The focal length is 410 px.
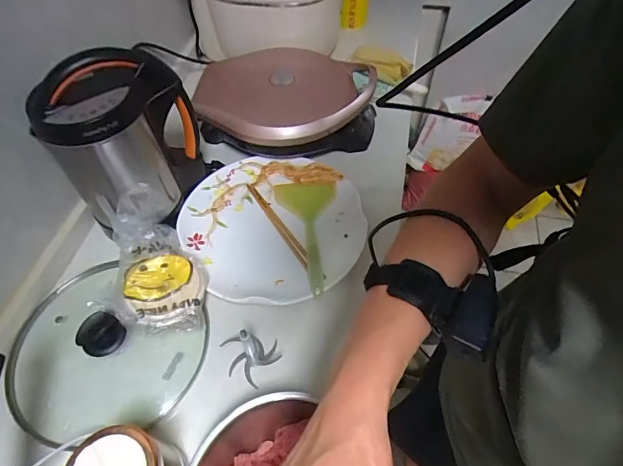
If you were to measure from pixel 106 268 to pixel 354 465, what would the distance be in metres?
0.58

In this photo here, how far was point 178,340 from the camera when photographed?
616 mm

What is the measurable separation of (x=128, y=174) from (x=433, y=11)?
1.21m

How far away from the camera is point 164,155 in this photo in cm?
70.2

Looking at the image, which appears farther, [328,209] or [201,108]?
[201,108]

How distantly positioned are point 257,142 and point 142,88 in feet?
0.76

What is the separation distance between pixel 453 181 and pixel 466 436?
25.1 centimetres

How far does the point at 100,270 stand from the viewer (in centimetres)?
69.6

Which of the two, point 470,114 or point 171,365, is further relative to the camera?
point 470,114

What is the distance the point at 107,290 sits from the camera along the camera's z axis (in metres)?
0.60

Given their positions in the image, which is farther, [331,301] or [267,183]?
[267,183]

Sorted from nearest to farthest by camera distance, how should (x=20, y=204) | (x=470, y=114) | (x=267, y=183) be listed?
(x=20, y=204), (x=267, y=183), (x=470, y=114)

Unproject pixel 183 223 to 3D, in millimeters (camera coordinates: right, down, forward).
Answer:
(-223, -17, 720)

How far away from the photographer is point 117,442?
0.42 meters

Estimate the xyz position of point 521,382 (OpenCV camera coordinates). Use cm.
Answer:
(15.6, 11.2, 30.7)

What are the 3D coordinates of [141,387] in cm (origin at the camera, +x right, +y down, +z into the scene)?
(-23.9, 21.7, 58.0)

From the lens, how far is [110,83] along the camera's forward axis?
59.1 cm

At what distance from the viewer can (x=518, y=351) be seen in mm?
322

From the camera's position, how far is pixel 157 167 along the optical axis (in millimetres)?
682

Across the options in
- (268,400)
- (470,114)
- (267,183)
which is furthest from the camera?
(470,114)

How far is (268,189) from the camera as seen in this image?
0.79 metres

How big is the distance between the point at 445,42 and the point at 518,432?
142.8cm

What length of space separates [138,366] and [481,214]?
1.645ft
